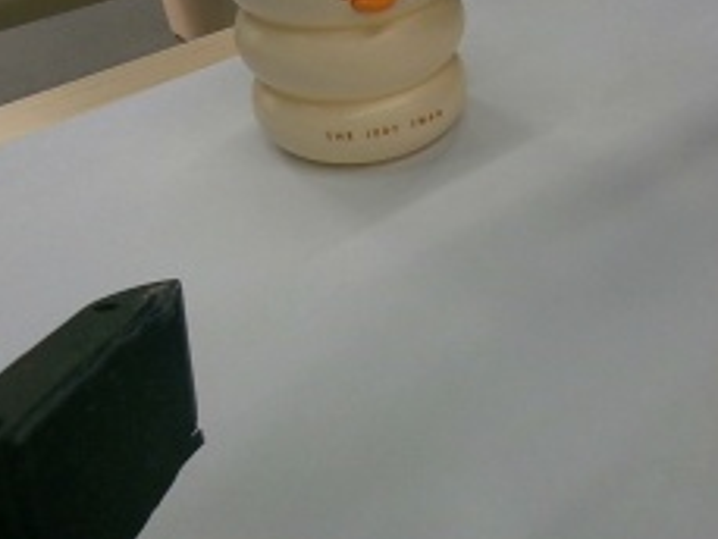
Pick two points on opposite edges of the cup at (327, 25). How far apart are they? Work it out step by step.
Real span: about 9.6 cm
Edge pixels: (238, 27), (463, 22)
Span in the image = sqrt((463 - 238)^2 + (27 - 22)^2) = 225 px
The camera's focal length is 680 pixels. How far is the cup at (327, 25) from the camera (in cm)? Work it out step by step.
Distance = focal length * real span / span in the image = 680 * 9.6 / 225 = 29.0 cm
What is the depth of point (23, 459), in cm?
6.2
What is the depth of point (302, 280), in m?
0.261
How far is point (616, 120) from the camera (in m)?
0.333
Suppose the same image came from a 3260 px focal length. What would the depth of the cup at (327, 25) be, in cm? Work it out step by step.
Distance = focal length * real span / span in the image = 3260 * 9.6 / 225 = 139.1 cm
